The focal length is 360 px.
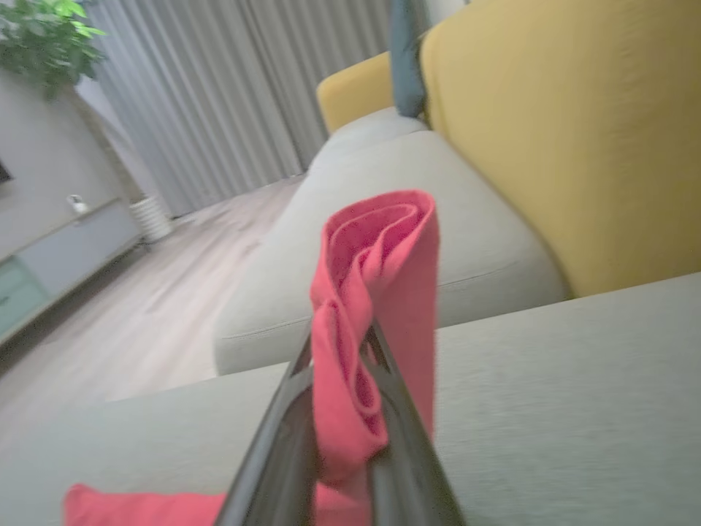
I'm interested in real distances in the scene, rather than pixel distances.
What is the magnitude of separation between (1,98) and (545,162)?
11.197ft

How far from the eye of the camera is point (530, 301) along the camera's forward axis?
485 mm

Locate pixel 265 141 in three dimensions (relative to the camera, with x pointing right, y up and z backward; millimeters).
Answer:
(-835, 1185, -3591)

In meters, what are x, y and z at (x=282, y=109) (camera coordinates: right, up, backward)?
(-0.644, 1.433, -3.471)

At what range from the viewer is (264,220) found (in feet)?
8.27

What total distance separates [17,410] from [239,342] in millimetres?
1461

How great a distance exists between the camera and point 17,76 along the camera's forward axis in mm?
2540

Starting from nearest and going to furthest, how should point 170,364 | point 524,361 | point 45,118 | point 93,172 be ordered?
point 524,361, point 170,364, point 45,118, point 93,172

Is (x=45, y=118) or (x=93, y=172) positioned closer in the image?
(x=45, y=118)

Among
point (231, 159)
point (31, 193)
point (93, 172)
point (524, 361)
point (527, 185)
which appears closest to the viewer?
point (524, 361)

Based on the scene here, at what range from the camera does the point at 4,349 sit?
2.05 metres

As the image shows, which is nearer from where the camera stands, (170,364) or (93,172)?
(170,364)

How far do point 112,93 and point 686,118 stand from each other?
434.6 centimetres

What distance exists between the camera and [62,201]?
8.564 feet

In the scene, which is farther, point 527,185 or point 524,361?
point 527,185

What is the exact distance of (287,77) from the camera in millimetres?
3352

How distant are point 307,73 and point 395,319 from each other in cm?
366.8

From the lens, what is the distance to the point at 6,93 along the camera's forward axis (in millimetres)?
2421

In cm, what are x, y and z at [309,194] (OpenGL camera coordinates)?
(-12.2, 19.9, -107.0)

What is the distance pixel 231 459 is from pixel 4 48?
11.604 ft

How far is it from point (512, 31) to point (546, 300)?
378mm

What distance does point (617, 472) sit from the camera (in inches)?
7.22

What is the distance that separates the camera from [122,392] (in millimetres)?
1166
